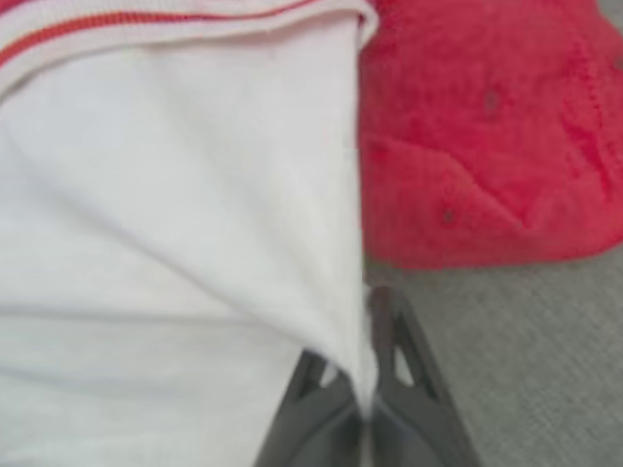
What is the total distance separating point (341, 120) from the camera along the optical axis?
12.0cm

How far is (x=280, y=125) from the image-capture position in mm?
119

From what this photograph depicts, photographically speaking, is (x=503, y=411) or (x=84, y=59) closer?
(x=84, y=59)

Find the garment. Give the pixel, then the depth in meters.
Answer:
(64, 16), 0.124 meters

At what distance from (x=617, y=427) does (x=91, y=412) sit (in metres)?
0.130

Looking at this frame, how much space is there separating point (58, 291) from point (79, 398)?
0.025 meters

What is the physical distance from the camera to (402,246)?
0.495 ft

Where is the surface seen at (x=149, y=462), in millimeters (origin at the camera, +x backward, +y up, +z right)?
(-129, -49, -34)

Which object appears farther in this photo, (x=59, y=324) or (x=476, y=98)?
(x=476, y=98)

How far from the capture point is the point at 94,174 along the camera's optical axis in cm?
11.6

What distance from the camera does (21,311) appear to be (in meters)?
0.121

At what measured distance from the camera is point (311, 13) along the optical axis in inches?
4.98

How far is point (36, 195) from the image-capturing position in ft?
0.400

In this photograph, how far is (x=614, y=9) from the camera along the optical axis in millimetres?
171

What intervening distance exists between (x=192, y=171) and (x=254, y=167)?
0.011 meters

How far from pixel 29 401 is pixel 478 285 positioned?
0.361ft

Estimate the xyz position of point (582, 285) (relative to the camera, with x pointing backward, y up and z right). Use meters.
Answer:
(-0.158, -0.014, 0.073)
